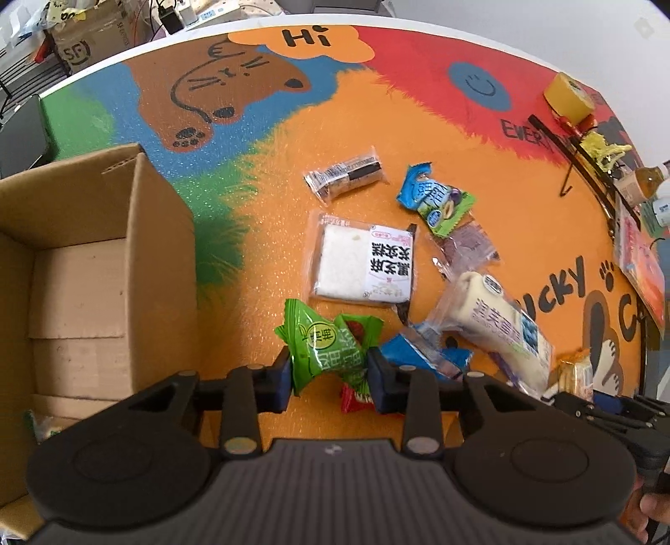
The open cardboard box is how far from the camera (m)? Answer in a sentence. It's 0.182 m away.
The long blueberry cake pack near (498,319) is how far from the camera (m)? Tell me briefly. Roughly 0.193 m.
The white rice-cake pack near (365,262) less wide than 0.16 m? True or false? true
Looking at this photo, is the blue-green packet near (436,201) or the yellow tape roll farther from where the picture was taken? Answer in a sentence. The yellow tape roll is the more distant one.
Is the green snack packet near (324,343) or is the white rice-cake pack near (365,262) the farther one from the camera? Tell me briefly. The white rice-cake pack, I'd say.
